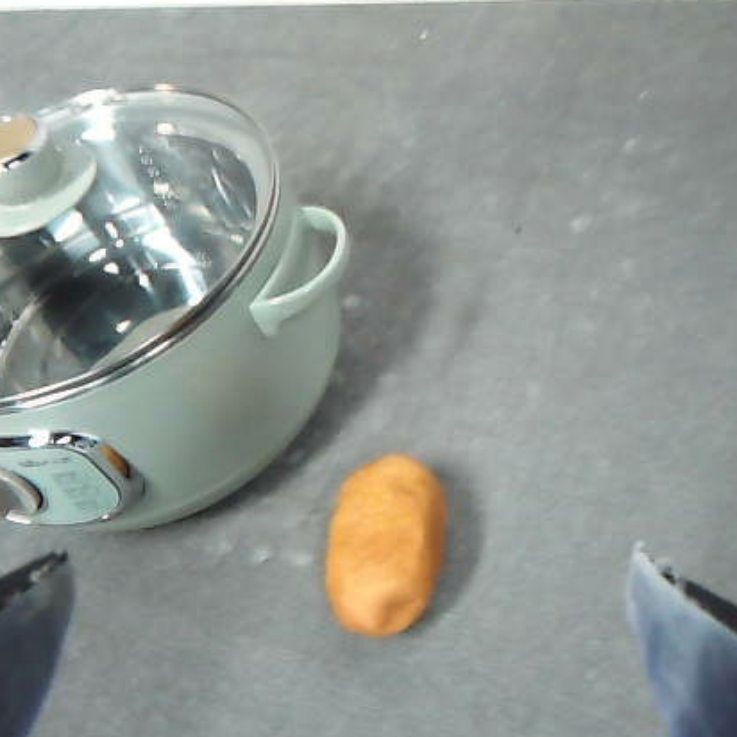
the pot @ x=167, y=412 distance to camera: 0.383 m.
the pot side-to-side offset from the fingertips: Left 0.095 m.
